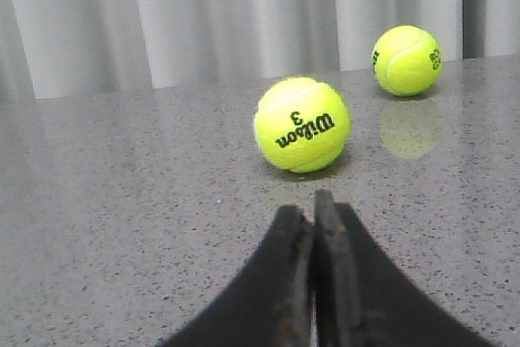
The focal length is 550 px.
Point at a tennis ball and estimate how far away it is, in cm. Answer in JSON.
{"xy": [302, 122], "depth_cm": 36.7}
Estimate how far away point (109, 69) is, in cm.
69.4
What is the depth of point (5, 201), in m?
0.406
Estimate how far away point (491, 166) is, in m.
0.380
